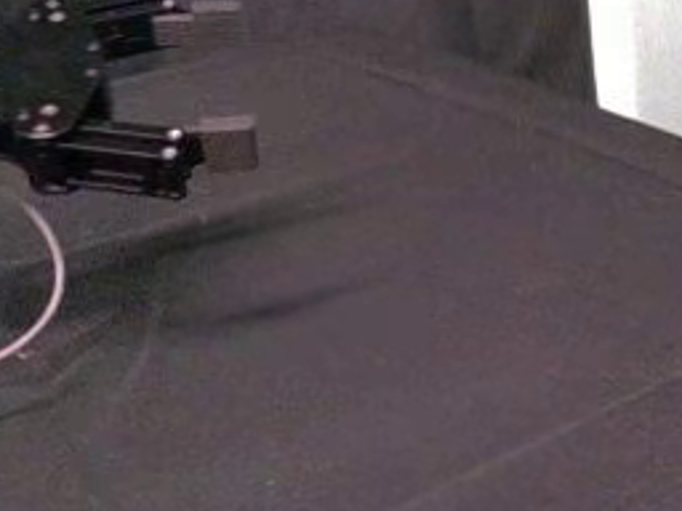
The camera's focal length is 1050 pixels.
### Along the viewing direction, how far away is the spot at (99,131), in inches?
I'd estimate 15 inches.

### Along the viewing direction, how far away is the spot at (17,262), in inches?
I'd estimate 21 inches.

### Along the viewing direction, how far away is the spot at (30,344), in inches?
I'd estimate 18 inches.

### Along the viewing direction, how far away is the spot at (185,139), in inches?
I'd estimate 15 inches.

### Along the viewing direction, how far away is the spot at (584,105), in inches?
I'd estimate 25 inches.

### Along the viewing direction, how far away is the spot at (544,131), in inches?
I'd estimate 24 inches.

